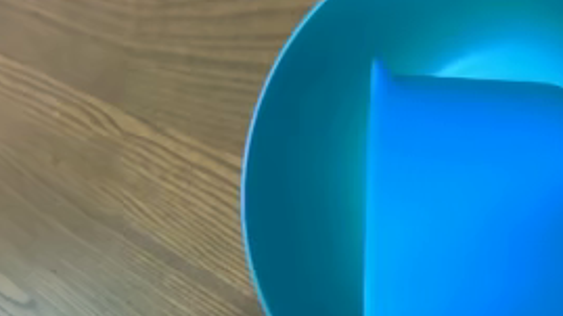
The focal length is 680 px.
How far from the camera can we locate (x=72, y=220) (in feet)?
1.68

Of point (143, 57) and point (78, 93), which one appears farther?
point (78, 93)

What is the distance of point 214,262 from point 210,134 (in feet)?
0.26

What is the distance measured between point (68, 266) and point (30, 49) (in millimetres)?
172

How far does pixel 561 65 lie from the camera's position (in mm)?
252

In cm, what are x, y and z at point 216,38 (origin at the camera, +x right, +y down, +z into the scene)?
(-3.7, -7.1, 43.5)

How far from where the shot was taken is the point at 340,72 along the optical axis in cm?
27.7

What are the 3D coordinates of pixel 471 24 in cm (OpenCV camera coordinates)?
(7.4, -5.2, 26.2)

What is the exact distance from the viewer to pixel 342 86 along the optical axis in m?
0.28

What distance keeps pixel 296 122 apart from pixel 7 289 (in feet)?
1.23

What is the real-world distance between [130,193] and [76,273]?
8.0 centimetres

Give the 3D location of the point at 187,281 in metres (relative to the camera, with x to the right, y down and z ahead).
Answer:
(-0.058, 0.078, 0.432)

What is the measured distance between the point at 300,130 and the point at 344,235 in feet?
0.16

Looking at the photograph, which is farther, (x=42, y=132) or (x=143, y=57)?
(x=42, y=132)

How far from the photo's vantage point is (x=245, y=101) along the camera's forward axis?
0.41 metres

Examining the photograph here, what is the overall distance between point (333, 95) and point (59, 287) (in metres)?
0.32

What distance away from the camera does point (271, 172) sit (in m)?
0.28

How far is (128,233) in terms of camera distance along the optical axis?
47.1 cm

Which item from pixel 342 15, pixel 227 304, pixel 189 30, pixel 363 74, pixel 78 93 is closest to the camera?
pixel 342 15

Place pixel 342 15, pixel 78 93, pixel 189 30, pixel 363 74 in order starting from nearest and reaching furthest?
pixel 342 15
pixel 363 74
pixel 189 30
pixel 78 93

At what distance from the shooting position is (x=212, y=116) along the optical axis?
0.43 m

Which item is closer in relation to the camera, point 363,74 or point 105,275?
point 363,74

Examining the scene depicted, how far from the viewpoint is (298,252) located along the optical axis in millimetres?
277
